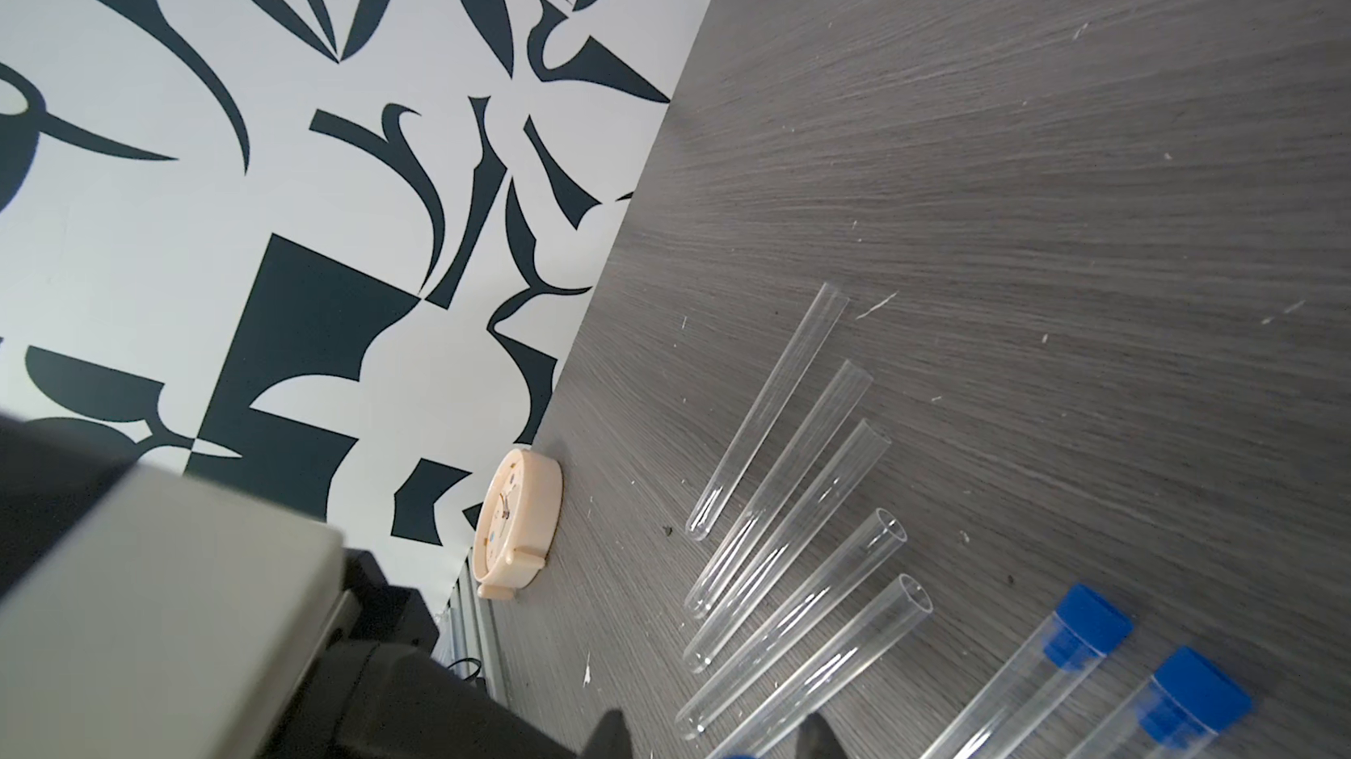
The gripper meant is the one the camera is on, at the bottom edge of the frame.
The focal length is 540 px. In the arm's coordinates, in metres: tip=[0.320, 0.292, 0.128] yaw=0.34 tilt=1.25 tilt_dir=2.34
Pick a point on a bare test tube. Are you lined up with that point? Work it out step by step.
Bare test tube: at (830, 303)
Going straight down, the gripper lands at: (733, 735)
Offset right in the image ≈ -0.047 m (measured parallel to the ground, though from here the point appears right of the landing spot)
Offset up in the image ≈ 0.201 m
Image right, in the arm's axes = (cos(yaw), sin(yaw)) = (cos(0.34), sin(0.34)) = (0.943, 0.333)
Image up, in the arm's axes = (-sin(yaw), cos(yaw)) = (-0.333, 0.943)
Move = offset right * image right + offset up * image up = -0.047 * (0.943, 0.333) + 0.201 * (-0.333, 0.943) = (-0.111, 0.174) m
Goal = tip + move = (0.320, 0.292) + (-0.111, 0.174) = (0.209, 0.466) m
Distance to move = sqrt((-0.111)^2 + 0.174^2) = 0.206 m
Lined up (within 0.02 m)? 0.206 >= 0.02, so no
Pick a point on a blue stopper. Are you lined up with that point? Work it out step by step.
Blue stopper: at (1093, 632)
Going straight down, the gripper lands at: (733, 735)
Offset right in the image ≈ 0.027 m
Offset up in the image ≈ 0.029 m
Image right, in the arm's axes = (cos(yaw), sin(yaw)) = (cos(0.34), sin(0.34)) = (0.943, 0.333)
Image up, in the arm's axes = (-sin(yaw), cos(yaw)) = (-0.333, 0.943)
Move = offset right * image right + offset up * image up = 0.027 * (0.943, 0.333) + 0.029 * (-0.333, 0.943) = (0.016, 0.036) m
Goal = tip + move = (0.320, 0.292) + (0.016, 0.036) = (0.336, 0.328) m
Distance to move = sqrt(0.016^2 + 0.036^2) = 0.039 m
Lined up (within 0.02 m)? 0.039 >= 0.02, so no
